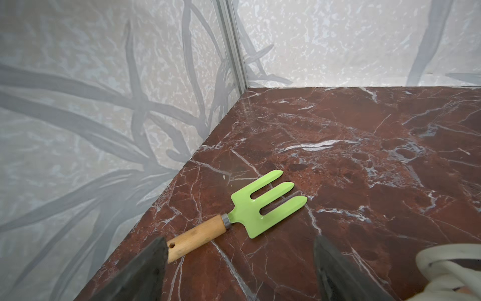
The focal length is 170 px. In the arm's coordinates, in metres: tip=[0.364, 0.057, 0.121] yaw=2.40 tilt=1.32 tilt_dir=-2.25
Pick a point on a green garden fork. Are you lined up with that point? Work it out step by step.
Green garden fork: at (263, 205)
Going straight down, the gripper lands at: (266, 292)
Gap right in the image ≈ 0.008 m
Gap up in the image ≈ 0.086 m
Image right, in the arm's axes = (cos(yaw), sin(yaw)) = (cos(2.40), sin(2.40)) = (-0.737, 0.675)
Image up, in the arm's axes = (-sin(yaw), cos(yaw)) = (-0.675, -0.737)
Move = gap right × image right + gap up × image up = 0.008 × (-0.737, 0.675) + 0.086 × (-0.675, -0.737) = (-0.064, -0.058) m
New position = tip + move = (0.364, 0.057) + (-0.064, -0.058) = (0.300, -0.001) m
Distance to move = √((-0.064)² + (-0.058)²) = 0.086 m
Lined up (within 0.02 m)? 0.086 ≥ 0.02, so no
